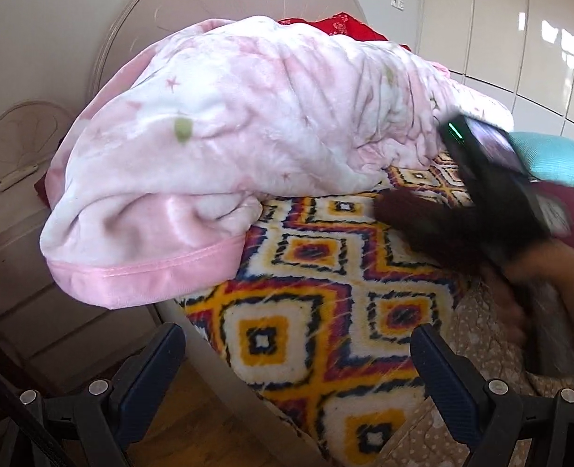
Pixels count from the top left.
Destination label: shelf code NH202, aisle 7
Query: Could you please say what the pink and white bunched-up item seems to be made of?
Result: Soft, plush fabric
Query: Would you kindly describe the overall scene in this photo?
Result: The photo looks across a bed with a boldly patterned cover and a bunched-up pink and white blanket on it. On the right, a blurred hand holds a dark device, and the black tips of a gripper show along the bottom edge. Light-coloured furniture panels are visible in the background.
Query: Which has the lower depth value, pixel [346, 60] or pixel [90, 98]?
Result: I'd say pixel [346, 60].
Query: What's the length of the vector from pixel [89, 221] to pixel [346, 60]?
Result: Best guess: 15.4 inches.
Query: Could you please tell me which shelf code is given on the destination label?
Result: NH202
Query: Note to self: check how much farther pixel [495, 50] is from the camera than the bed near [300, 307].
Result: by 42.7 inches
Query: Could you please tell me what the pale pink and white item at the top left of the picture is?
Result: It looks like a soft, bunched-up blanket.
